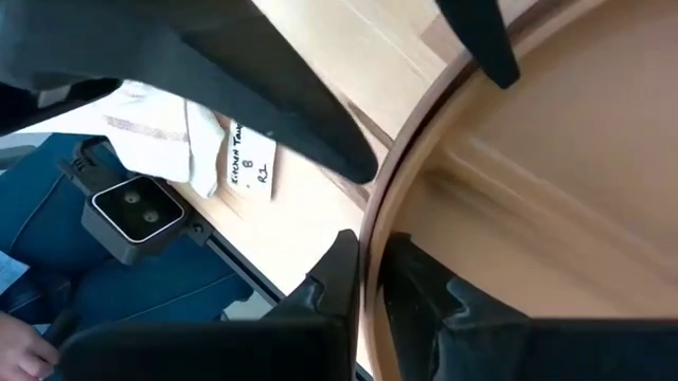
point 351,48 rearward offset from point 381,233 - 8 centimeters.
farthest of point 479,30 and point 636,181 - Point 636,181.
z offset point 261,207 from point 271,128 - 15 centimeters.
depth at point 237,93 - 7 centimeters.
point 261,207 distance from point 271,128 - 15 centimeters.
